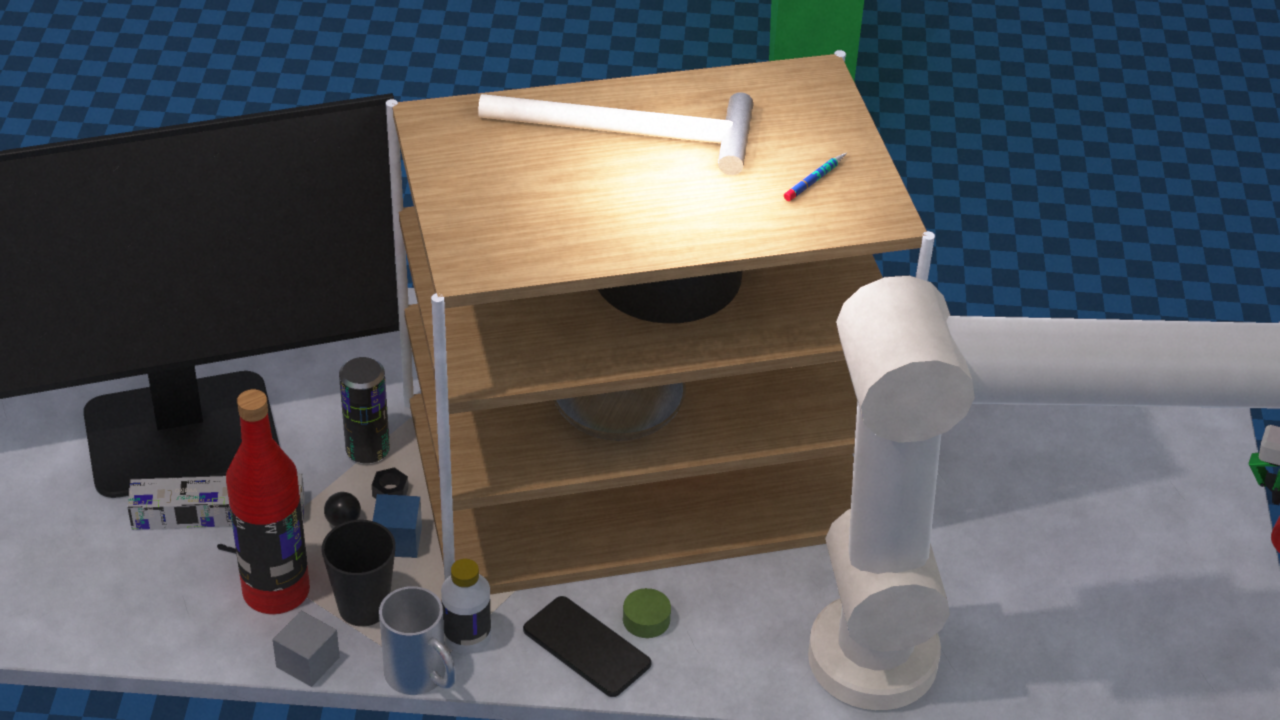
The depth of the block near (401, 521) is 2.50m.
The direct distance between the bottle near (266, 515) and the hammer near (636, 122) works out to 0.58m.
In this image, the depth of the hammer near (636, 122) is roughly 2.34m.
In this image, the depth of the bottle near (266, 515) is roughly 2.35m.
The block near (401, 521) lies at a distance from the spot at pixel (166, 461) of about 0.32m.
Going straight from the spot at pixel (501, 305) to the spot at pixel (83, 691) covers 1.46m.
In camera coordinates, the spot at pixel (204, 237) has a depth of 2.46m.
The range from the camera to the spot at pixel (501, 252) is 2.22m.
